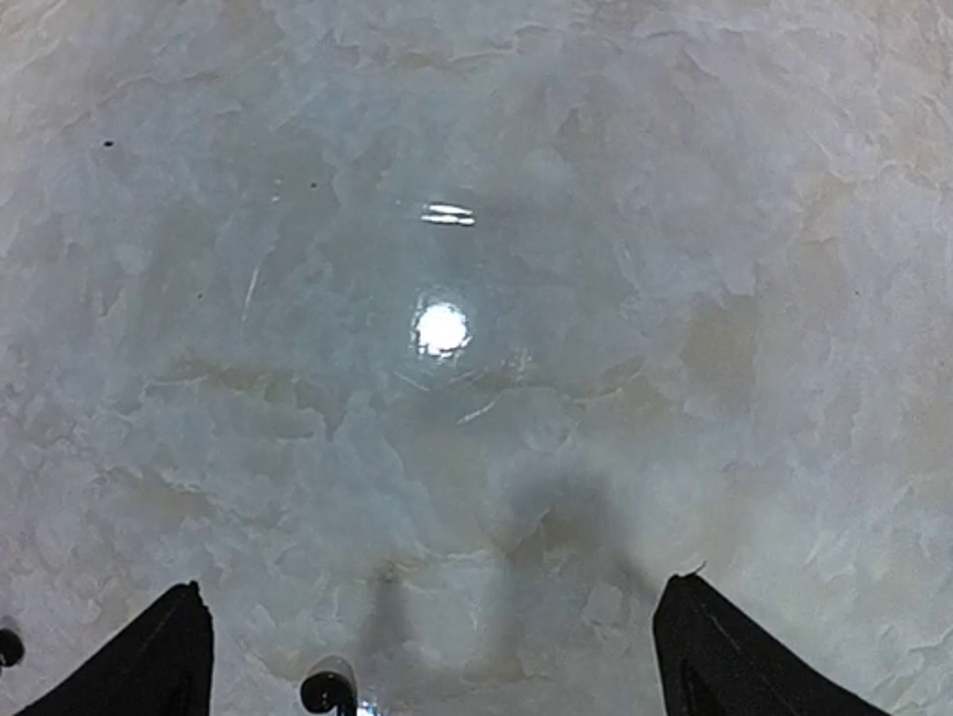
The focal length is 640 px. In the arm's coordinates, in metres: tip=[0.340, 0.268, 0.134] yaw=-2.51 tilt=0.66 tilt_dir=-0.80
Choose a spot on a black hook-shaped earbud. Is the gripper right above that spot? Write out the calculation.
Black hook-shaped earbud: pixel (331, 688)
Going straight down, the gripper lands at: (471, 521)
Gap right in the picture ~ -0.051 m
Gap up in the picture ~ -0.065 m
Picture right, in the arm's axes = (cos(yaw), sin(yaw)) = (cos(-2.51), sin(-2.51)) = (-0.807, -0.590)
Picture up, in the arm's axes = (-sin(yaw), cos(yaw)) = (0.590, -0.807)
Move = gap right * picture right + gap up * picture up = -0.051 * (-0.807, -0.590) + (-0.065) * (0.590, -0.807) = (0.003, 0.083) m
Goal = tip + move = (0.340, 0.268) + (0.003, 0.083) = (0.343, 0.351) m
Length of the move = sqrt(0.003**2 + 0.083**2) = 0.083 m
Lined up (within 0.02 m)? 0.083 >= 0.02, so no
